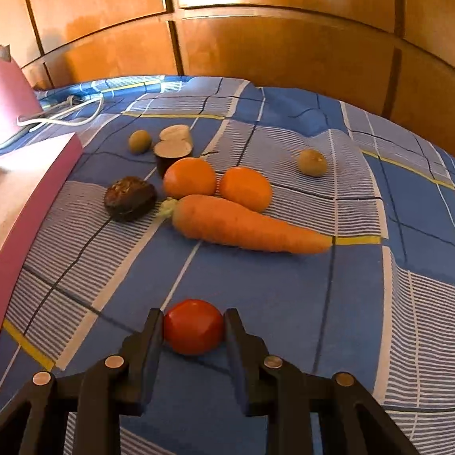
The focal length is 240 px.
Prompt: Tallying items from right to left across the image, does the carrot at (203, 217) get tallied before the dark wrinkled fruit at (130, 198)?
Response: yes

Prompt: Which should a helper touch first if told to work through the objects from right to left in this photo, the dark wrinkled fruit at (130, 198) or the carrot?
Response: the carrot

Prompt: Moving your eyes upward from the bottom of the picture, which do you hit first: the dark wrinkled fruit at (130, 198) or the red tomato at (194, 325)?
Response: the red tomato

